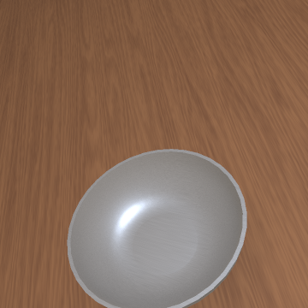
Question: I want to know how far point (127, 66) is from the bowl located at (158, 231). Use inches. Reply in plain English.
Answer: In the real scene, point (127, 66) and the bowl located at (158, 231) are separated by 10.4 in, point to point.

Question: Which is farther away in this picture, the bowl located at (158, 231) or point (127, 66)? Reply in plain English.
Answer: Of the bowl located at (158, 231) and point (127, 66), the one with the larger depth is point (127, 66).

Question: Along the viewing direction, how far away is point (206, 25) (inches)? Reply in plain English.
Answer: The image puts point (206, 25) at a depth of 21.4 in.

